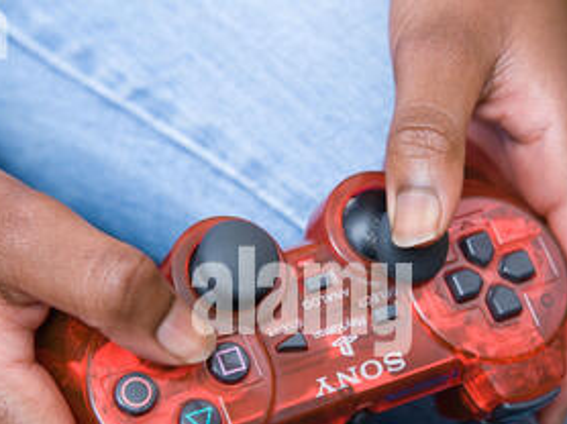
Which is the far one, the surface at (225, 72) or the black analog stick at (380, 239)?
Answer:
surface at (225, 72)
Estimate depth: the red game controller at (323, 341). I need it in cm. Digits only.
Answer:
34.9
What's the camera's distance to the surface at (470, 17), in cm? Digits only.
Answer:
38.1
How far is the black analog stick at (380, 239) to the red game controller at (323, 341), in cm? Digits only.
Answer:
3.3
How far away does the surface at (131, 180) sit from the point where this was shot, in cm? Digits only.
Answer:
40.0
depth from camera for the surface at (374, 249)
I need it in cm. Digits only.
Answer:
35.5
